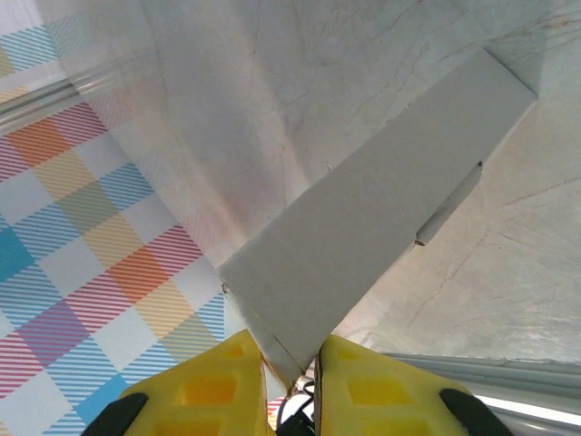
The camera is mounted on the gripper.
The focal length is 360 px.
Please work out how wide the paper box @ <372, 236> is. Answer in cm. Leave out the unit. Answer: 2.9
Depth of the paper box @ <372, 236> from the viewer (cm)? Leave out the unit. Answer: 9.2
